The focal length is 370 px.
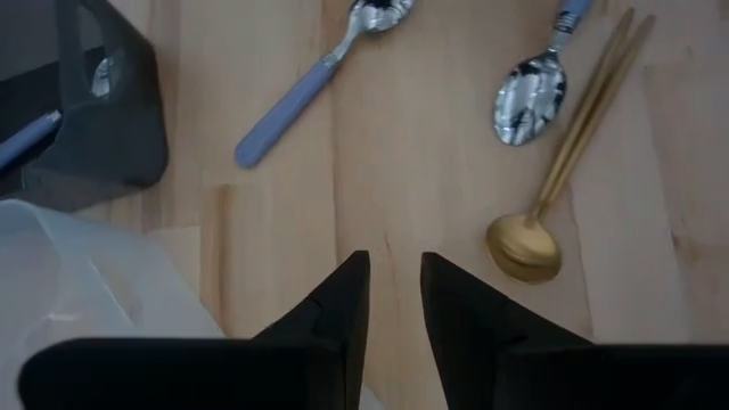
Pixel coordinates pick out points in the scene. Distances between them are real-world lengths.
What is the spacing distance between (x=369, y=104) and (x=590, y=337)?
0.608ft

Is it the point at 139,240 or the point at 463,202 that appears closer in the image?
the point at 463,202

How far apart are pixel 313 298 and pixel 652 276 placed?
0.671 feet

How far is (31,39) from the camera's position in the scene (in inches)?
10.50

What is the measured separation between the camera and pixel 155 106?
253mm

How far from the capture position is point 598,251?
20.2 cm

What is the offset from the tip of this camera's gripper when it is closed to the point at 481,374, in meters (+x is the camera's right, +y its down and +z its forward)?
(0.010, 0.011, -0.044)

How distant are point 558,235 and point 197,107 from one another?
0.818ft

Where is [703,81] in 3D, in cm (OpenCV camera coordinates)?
(18.9, -7.1, 20.5)

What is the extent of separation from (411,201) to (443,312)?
142mm

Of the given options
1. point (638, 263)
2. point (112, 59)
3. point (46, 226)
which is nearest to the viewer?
point (46, 226)

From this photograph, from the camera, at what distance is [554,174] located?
0.678 ft

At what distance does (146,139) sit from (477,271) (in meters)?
0.221

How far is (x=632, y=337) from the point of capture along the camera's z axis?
0.193m

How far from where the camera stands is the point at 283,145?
0.799 ft

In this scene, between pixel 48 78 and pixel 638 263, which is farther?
pixel 48 78

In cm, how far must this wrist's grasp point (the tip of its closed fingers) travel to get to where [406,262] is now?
11.1

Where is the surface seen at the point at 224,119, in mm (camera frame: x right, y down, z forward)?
(-98, -62, 255)

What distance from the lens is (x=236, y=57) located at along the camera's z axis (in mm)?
261

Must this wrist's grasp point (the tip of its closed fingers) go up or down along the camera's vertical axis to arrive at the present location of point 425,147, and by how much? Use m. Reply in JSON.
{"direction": "up", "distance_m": 0.057}

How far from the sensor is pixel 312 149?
0.786 ft

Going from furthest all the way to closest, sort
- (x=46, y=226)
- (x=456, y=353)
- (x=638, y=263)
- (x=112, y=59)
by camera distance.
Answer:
1. (x=112, y=59)
2. (x=638, y=263)
3. (x=46, y=226)
4. (x=456, y=353)

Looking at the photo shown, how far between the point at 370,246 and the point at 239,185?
0.319ft

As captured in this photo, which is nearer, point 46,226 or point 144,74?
point 46,226

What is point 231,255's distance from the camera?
0.782ft

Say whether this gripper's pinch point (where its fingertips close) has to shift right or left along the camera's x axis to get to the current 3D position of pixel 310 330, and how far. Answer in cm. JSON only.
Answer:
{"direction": "left", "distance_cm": 2.0}

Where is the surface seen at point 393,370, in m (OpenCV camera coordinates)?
(0.015, 0.093, 0.211)
